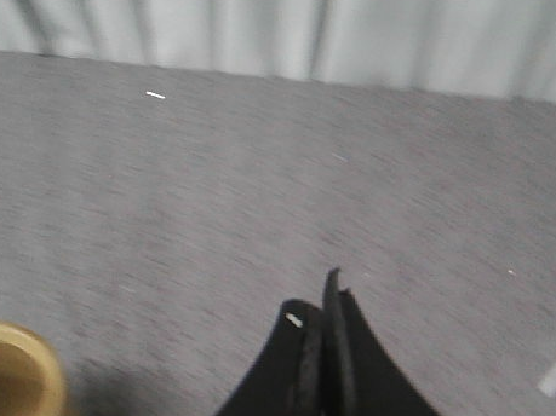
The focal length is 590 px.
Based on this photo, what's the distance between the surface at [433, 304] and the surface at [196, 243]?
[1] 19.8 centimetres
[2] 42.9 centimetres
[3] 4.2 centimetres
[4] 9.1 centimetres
1
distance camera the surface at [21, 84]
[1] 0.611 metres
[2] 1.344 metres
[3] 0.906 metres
1
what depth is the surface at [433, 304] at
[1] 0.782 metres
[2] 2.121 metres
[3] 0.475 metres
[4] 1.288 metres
3
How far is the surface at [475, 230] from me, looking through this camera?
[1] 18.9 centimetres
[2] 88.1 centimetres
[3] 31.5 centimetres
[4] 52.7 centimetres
4
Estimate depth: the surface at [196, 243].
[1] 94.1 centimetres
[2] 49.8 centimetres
2
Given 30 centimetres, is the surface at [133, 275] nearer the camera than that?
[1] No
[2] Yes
1
